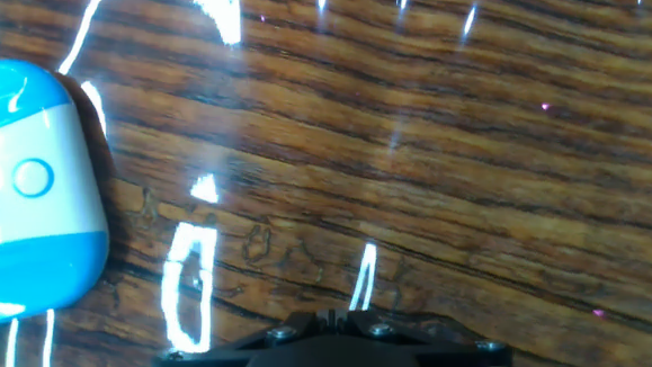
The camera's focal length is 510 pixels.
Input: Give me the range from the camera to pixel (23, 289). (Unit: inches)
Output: Around 13.6 inches.
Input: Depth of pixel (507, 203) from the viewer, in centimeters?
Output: Around 33.9 centimeters.
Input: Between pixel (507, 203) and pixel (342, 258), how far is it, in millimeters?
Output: Around 117 millimeters.
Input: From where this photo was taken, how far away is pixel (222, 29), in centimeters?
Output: Around 35.5 centimeters.
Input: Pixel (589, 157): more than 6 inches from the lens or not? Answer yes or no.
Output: Yes.
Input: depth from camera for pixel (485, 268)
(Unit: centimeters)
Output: Around 34.1 centimeters.
